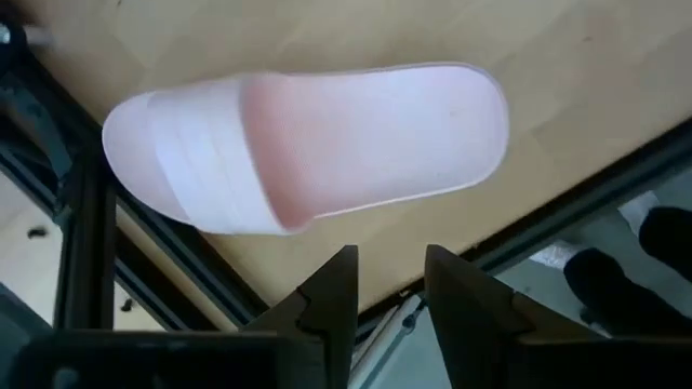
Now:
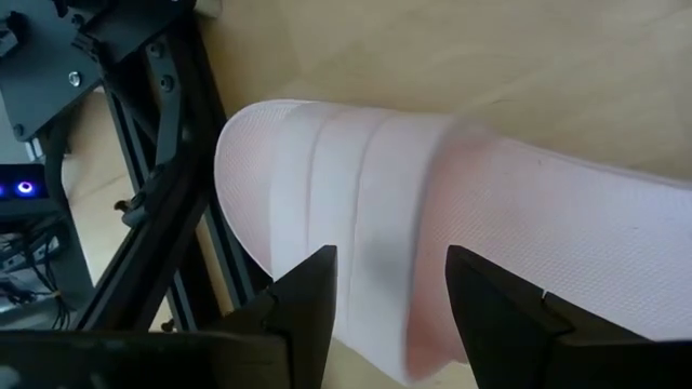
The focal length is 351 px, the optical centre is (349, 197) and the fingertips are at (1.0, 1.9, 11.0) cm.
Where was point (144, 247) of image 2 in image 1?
[83, 245]
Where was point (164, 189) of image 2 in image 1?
[78, 189]
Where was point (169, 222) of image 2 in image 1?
[93, 218]
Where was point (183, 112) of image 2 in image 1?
[60, 130]
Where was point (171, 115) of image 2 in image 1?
[51, 136]
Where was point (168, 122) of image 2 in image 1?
[51, 143]
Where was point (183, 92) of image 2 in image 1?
[52, 114]
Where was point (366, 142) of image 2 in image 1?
[203, 107]
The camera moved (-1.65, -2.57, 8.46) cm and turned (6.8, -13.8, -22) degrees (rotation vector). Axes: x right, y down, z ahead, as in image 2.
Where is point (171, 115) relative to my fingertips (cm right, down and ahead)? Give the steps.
Same point in image 1: (51, 136)
Lens distortion: small
With the camera's turn undone = (51, 136) rotated by (-6.8, 13.8, 22) degrees = (206, 108)
Shift in x = 206 - 171 = 35 px
Pixels from centre = 206 - 349 = -143 px
Depth = (focal length × move right - pixels from centre × move ahead) / shift = (351 × (-1.65) - (-143) × 8.46) / 35 = (-579.15 - (-1209.78)) / 35 = 630.63 / 35 = 18.0 cm
Right of the camera = (x - centre x) × depth / focal length = (171 - 349) × 18.0 / 351 = -9.1 cm
Down from the camera = (y - centre y) × depth / focal length = (115 - 197) × 18.0 / 351 = -4.2 cm
From the fingertips = (right, down, depth) - fingertips = (-9.1, -4.2, 18.0) - (1.0, 1.9, 11.0) = (-10.1, -6.1, 7.0) cm
If I closed now, would that point be between the fingertips? no
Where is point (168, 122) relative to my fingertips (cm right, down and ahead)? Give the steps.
Same point in image 1: (51, 143)
Lens distortion: small
With the camera's turn undone = (51, 143) rotated by (-6.8, 13.8, 22) degrees = (203, 113)
Shift in x = 203 - 168 = 35 px
Pixels from centre = 203 - 349 = -146 px
Depth = (focal length × move right - pixels from centre × move ahead) / shift = (351 × (-1.65) - (-146) × 8.46) / 35 = (-579.15 - (-1235.16)) / 35 = 656.01 / 35 = 18.7 cm
Right of the camera = (x - centre x) × depth / focal length = (168 - 349) × 18.7 / 351 = -9.6 cm
Down from the camera = (y - centre y) × depth / focal length = (122 - 197) × 18.7 / 351 = -4.0 cm
From the fingertips = (right, down, depth) - fingertips = (-9.6, -4.0, 18.7) - (1.0, 1.9, 11.0) = (-10.6, -5.9, 7.7) cm
If I closed now, would that point be between the fingertips? no
